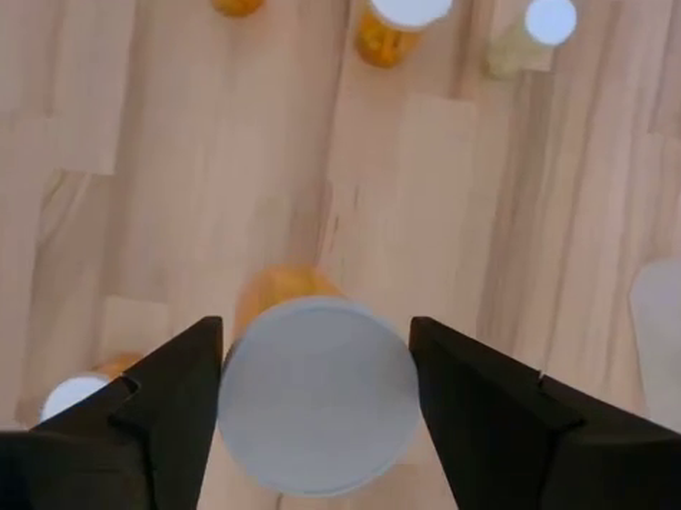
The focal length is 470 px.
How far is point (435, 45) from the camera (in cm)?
30.1
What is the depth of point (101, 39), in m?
0.30
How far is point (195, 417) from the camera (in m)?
0.08
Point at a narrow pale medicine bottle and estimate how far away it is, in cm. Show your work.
Position in the image: (541, 30)
Edge pixels: (515, 23), (543, 52)
Apparent size = sqrt((543 - 515)**2 + (52 - 23)**2) = 40 px
Physical size ~ 2.2 cm
Depth = focal length * physical size / apparent size = 470 * 2.2 / 40 = 25.9 cm
